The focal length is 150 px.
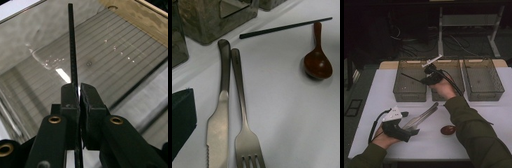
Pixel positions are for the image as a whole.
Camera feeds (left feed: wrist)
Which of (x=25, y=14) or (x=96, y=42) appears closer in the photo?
(x=25, y=14)

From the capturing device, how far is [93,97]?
0.083 m

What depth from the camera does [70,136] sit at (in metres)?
0.075

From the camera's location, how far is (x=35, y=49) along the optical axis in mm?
235

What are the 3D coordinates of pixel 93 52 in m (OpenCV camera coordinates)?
(0.014, -0.049, 0.244)

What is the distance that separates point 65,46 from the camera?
9.69 inches

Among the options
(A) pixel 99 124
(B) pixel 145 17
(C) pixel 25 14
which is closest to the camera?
(A) pixel 99 124

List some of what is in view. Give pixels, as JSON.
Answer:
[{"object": "chopstick", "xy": [72, 45]}]

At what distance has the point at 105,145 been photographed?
0.073m

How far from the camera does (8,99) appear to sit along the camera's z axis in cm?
20.1

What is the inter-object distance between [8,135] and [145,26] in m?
0.270

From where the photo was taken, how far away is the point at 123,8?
0.286 m

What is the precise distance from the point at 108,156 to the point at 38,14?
0.193 m

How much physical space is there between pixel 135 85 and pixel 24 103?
152mm

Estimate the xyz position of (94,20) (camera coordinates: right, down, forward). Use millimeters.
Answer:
(18, -115, 277)

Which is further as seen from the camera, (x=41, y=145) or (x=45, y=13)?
(x=45, y=13)

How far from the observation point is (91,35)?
26.0 centimetres

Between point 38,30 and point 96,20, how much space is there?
114 mm
